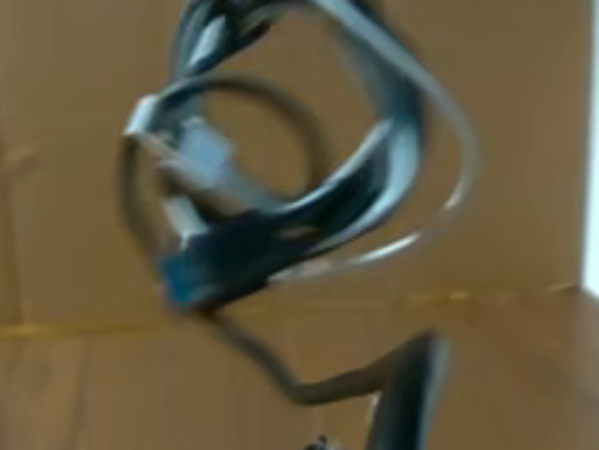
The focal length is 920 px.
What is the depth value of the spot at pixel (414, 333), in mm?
It's 910 mm away.
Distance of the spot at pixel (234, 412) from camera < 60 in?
yes
